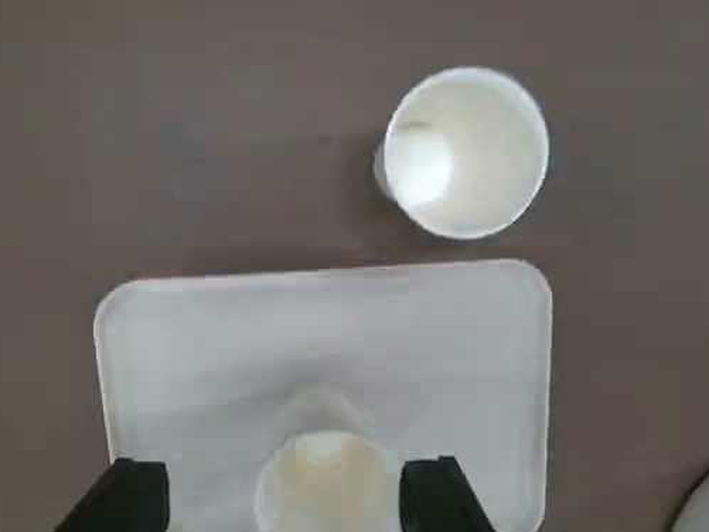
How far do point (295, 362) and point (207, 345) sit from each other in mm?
60

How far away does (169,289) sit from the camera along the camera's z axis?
1.147 ft

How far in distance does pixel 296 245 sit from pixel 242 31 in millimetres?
136

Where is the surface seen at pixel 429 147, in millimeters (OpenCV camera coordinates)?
(48, -76, 363)

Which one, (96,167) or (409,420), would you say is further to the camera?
(409,420)

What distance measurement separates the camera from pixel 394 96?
0.359 m

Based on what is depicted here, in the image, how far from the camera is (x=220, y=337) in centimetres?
35.8

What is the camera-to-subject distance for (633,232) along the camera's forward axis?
0.393 m

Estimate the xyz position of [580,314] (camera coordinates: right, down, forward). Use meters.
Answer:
(0.160, 0.035, 0.395)

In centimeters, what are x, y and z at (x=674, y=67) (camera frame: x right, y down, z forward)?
(21.2, -13.2, 38.3)

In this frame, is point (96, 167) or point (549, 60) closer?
point (96, 167)

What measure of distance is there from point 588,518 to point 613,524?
0.022 metres

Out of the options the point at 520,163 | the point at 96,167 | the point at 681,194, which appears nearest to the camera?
the point at 520,163

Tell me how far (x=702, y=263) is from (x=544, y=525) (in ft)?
0.737

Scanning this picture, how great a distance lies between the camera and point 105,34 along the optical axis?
331 mm

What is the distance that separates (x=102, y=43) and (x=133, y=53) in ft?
0.063

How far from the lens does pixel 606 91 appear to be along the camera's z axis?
379 mm

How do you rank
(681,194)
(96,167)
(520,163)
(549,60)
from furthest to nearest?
(681,194) > (549,60) > (96,167) > (520,163)

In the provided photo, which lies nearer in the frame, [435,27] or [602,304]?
[435,27]

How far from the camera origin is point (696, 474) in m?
0.425

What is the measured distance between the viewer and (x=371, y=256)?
1.213 feet

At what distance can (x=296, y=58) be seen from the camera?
0.348 metres

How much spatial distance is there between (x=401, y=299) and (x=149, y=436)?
195 mm
